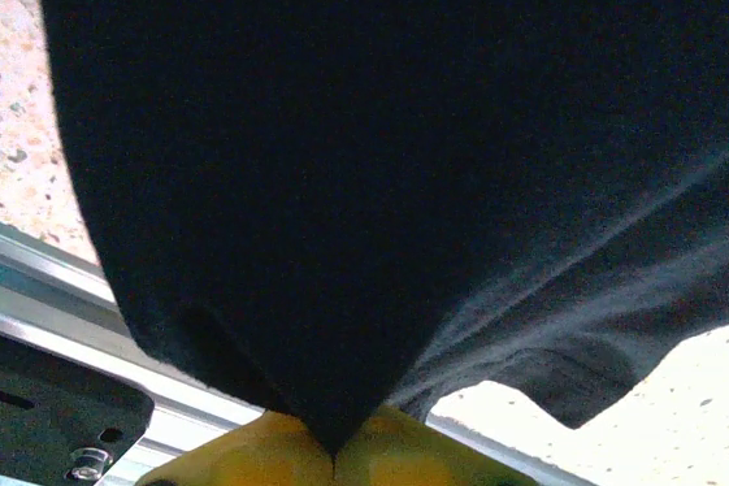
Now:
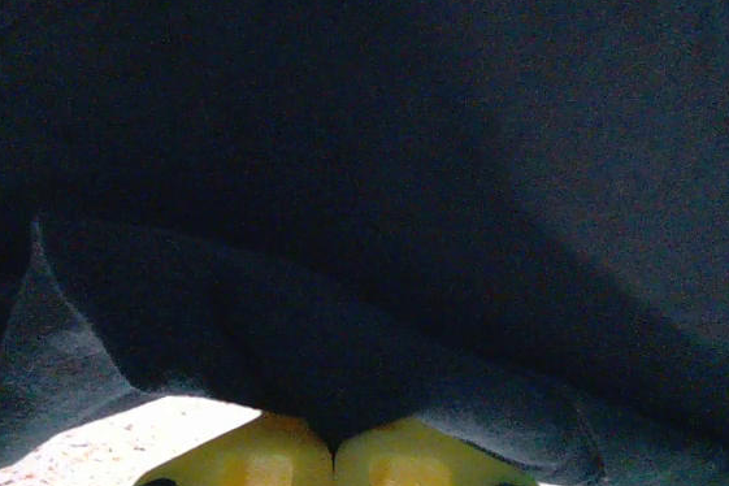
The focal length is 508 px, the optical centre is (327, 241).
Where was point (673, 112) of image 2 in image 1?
out of view
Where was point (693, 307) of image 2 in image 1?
out of view
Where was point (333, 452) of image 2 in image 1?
on the gripper
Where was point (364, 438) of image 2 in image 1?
on the gripper
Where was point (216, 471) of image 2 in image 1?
on the gripper
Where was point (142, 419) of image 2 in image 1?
out of view
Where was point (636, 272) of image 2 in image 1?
out of view
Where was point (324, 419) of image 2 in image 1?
on the gripper
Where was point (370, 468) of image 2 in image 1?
on the gripper
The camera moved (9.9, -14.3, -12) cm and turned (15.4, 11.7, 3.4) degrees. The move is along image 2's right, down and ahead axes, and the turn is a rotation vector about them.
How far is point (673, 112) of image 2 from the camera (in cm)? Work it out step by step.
In image 1: out of view, so can't triangulate
Depth by eye ≈ 20.0 cm
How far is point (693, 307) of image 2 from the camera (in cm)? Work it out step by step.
In image 1: out of view, so can't triangulate
Depth by eye ≈ 23.6 cm
